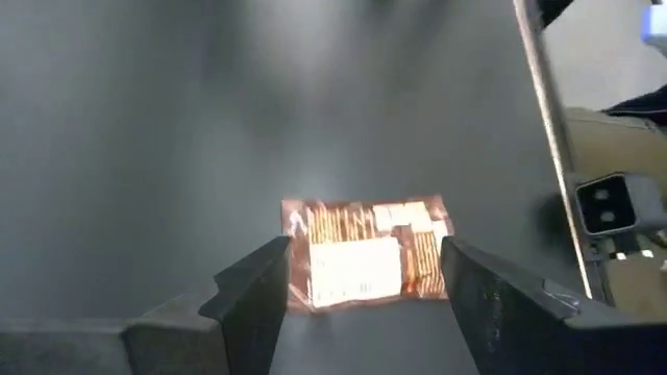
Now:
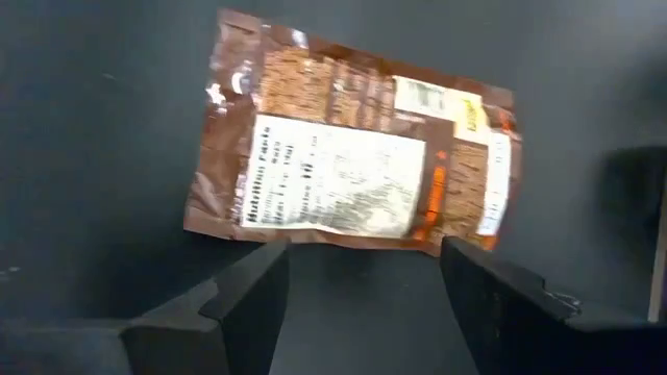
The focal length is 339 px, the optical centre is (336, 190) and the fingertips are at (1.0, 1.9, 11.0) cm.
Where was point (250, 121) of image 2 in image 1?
[307, 251]
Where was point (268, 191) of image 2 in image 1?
[323, 285]
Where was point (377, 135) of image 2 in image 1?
[370, 240]
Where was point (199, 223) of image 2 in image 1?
[294, 310]
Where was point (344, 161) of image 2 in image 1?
[357, 259]
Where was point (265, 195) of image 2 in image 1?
[322, 288]
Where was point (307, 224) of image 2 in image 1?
[347, 298]
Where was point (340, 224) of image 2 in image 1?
[364, 294]
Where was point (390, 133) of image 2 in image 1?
[377, 238]
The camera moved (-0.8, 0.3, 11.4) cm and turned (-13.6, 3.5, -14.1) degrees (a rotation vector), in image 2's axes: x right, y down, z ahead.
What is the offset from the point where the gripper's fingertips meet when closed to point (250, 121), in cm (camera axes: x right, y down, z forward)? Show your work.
Match in image 1: (307, 251)
Lens distortion: small
Corrected for the turn = (307, 251) rotated by (13.6, -3.5, 14.1) degrees = (282, 159)
Shift in y = 159 - 121 = 38 px
Pixels from centre = 159 - 190 = -31 px
Depth = (focal length * move down - pixels from centre * move ahead) / shift = (339 * 0.3 - (-31) * 11.4) / 38 = (101.7 - (-353.4)) / 38 = 455.1 / 38 = 12.0 cm
Right of the camera = (x - centre x) * depth / focal length = (250 - 336) * 12.0 / 339 = -3.0 cm
Down from the camera = (y - centre y) * depth / focal length = (121 - 190) * 12.0 / 339 = -2.4 cm
Offset = (right, down, depth) - fingertips = (-3.0, -2.4, 12.0) - (1.0, 1.9, 11.0) = (-4.0, -4.3, 1.0) cm
If I closed now, would that point be between the fingertips? no
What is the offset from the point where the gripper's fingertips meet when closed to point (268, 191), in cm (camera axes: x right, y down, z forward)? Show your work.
Match in image 1: (323, 285)
Lens distortion: small, but there's too little parallax to triangulate reliably
Depth ≈ 11.7 cm
Right of the camera = (x - centre x) * depth / focal length = (268 - 336) * 11.7 / 339 = -2.3 cm
Down from the camera = (y - centre y) * depth / focal length = (191 - 190) * 11.7 / 339 = 0.0 cm
Offset = (right, down, depth) - fingertips = (-2.3, 0.0, 11.7) - (1.0, 1.9, 11.0) = (-3.3, -1.9, 0.7) cm
If I closed now, would that point be between the fingertips? maybe
